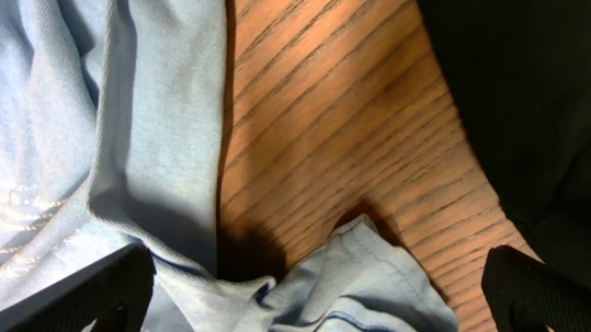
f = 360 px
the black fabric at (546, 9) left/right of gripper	right
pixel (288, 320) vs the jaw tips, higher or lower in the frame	lower
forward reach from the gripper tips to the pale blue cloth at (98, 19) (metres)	0.085
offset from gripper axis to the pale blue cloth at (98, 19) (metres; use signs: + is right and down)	(-0.094, -0.053)
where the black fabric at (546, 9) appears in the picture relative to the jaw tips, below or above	above
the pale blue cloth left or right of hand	left
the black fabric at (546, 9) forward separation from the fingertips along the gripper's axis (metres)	0.063
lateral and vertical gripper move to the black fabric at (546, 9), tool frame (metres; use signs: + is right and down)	(0.082, -0.059)
